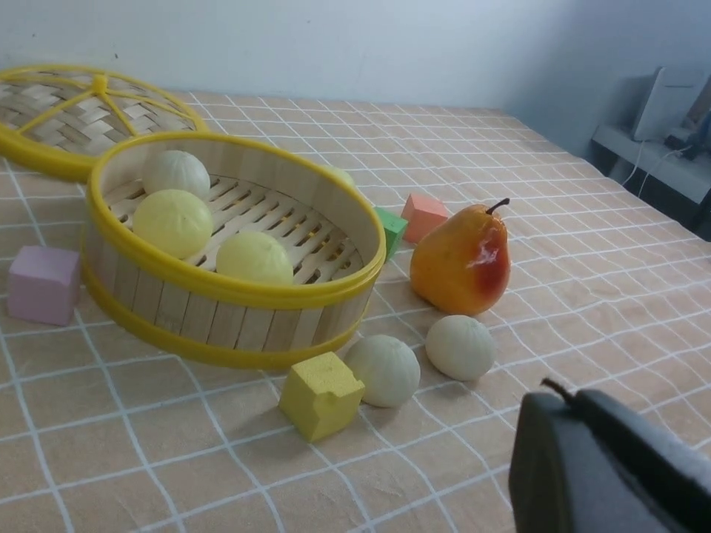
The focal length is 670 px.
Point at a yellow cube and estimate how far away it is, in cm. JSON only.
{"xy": [324, 391], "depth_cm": 39.2}
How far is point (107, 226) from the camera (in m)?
0.423
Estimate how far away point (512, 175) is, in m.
0.903
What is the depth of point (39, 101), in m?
0.609
